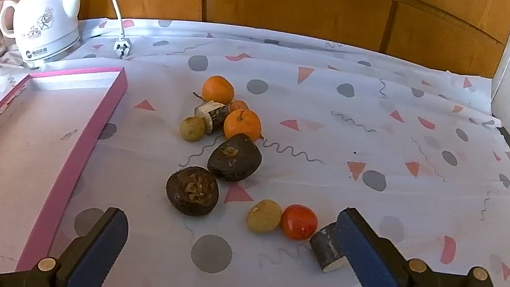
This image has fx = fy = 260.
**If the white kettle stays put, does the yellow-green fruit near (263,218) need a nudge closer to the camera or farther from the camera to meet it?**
farther

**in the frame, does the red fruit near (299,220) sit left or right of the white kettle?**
right

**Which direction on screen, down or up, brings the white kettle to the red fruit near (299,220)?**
down

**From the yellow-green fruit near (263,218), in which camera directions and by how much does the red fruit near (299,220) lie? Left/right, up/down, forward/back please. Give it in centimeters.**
2.7 to the right, 0.2 down and 0.3 back

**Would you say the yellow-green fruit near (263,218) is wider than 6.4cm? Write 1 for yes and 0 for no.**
0

